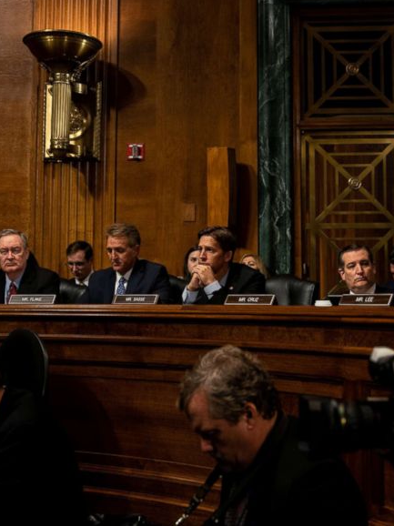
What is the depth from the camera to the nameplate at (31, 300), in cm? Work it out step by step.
Opposite edges: (9, 299), (56, 299)
True size parallel to the image plane ≈ 23.1 cm
Size in the image = 56 − 9 = 47 px
Focal length ≈ 780 px
Depth = focal length × true size / size in the image = 780 × 23.1 / 47 = 383.4 cm
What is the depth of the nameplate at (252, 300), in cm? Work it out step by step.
Opposite edges: (225, 299), (275, 299)
True size parallel to the image plane ≈ 21.9 cm
Size in the image = 275 − 225 = 50 px
Depth = focal length × true size / size in the image = 780 × 21.9 / 50 = 341.6 cm
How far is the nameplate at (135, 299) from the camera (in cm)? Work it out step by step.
Opposite edges: (113, 299), (159, 299)
True size parallel to the image plane ≈ 21.3 cm
Size in the image = 159 − 113 = 46 px
Depth = focal length × true size / size in the image = 780 × 21.3 / 46 = 361.2 cm
